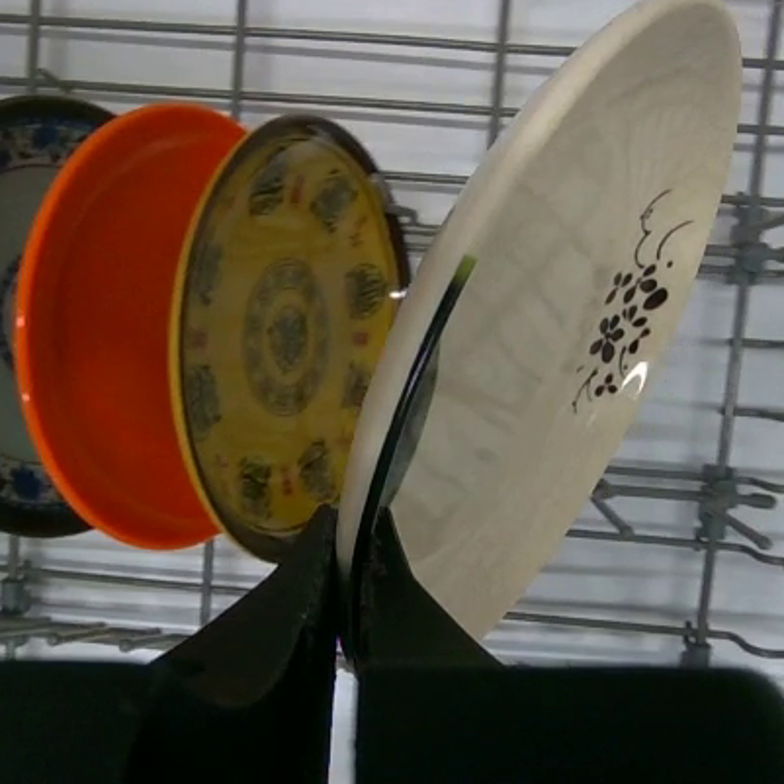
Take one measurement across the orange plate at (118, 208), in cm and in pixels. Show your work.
True size ≈ 12.7 cm
Edges: (107, 533), (138, 110)
Size in pixels = √((138 − 107)² + (533 − 110)²) = 424 px
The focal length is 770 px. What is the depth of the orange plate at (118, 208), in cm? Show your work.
Depth = focal length × true size / size in pixels = 770 × 12.7 / 424 = 23.1 cm
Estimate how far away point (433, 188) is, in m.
0.344
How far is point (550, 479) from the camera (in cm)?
21.8
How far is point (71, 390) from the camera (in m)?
0.227
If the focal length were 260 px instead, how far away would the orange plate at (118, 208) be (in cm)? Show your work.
Depth = focal length × true size / size in pixels = 260 × 12.7 / 424 = 7.8 cm
